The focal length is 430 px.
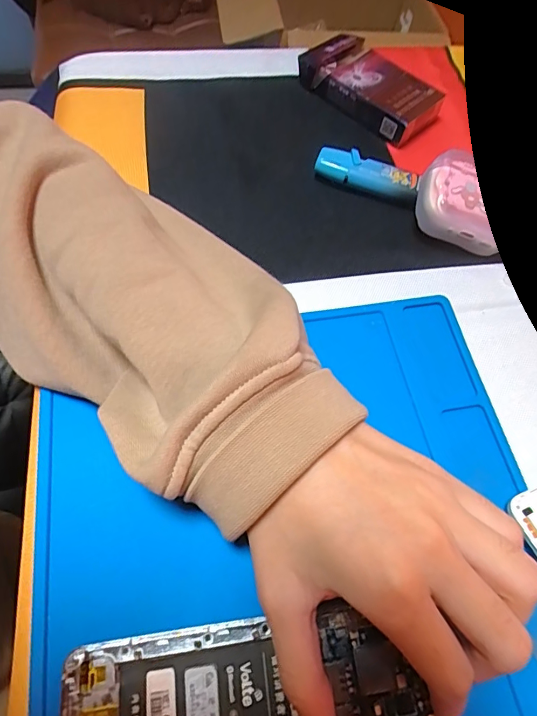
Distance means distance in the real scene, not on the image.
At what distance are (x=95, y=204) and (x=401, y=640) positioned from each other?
0.701 ft

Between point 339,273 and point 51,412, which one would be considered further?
point 339,273

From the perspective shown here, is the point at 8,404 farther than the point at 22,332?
Yes

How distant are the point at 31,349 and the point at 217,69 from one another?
0.274m

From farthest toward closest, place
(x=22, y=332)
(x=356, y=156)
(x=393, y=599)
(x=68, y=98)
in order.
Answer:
(x=68, y=98) > (x=356, y=156) > (x=22, y=332) > (x=393, y=599)

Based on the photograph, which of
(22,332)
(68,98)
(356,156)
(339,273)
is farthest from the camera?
(68,98)

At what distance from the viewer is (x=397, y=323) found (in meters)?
0.249

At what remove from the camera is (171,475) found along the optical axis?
0.161m

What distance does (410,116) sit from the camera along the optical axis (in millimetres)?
303

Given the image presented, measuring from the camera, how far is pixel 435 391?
0.765 feet

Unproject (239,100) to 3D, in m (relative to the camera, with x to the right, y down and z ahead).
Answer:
(-0.023, -0.199, 0.334)

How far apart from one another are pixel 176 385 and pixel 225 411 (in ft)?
0.090

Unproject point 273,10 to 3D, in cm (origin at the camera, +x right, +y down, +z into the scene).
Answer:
(0.8, -61.8, 76.8)

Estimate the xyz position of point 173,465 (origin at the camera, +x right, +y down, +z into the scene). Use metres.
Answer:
(-0.035, 0.040, 0.161)

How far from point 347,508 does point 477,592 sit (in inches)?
1.89

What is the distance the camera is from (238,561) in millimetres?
187

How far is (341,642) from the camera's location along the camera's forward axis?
174 mm

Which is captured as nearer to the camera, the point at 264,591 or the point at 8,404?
the point at 264,591

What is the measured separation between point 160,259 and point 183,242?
4.0 centimetres

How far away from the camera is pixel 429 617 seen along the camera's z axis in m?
0.134

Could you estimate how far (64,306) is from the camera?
21.1 cm

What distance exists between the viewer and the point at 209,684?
0.167 meters

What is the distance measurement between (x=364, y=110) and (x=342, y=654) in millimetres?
330
